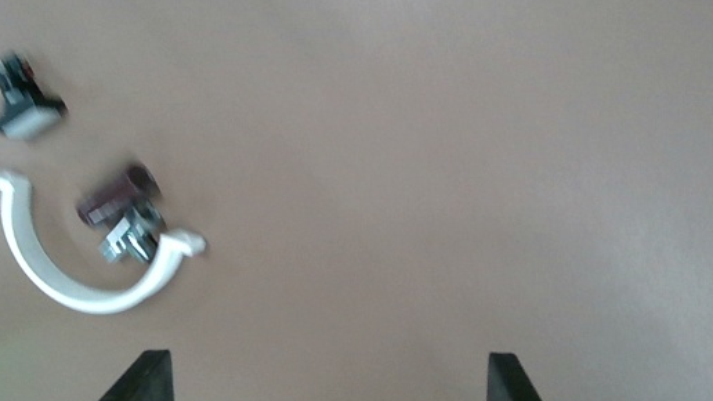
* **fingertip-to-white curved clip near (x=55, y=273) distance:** 41 cm
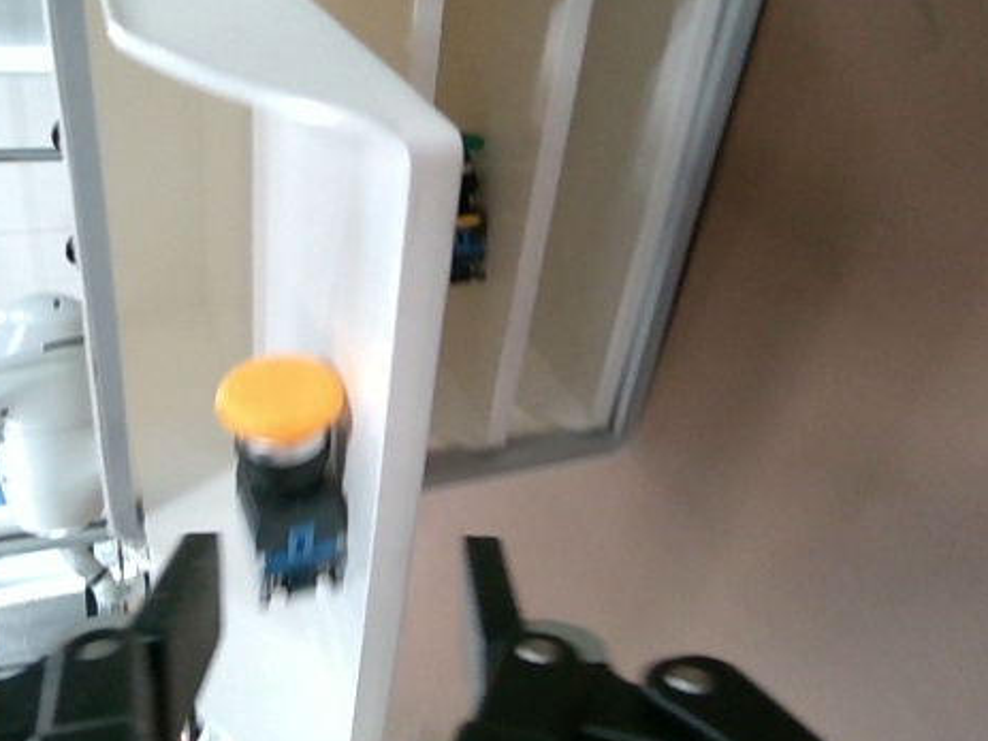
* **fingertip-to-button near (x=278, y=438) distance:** 9 cm
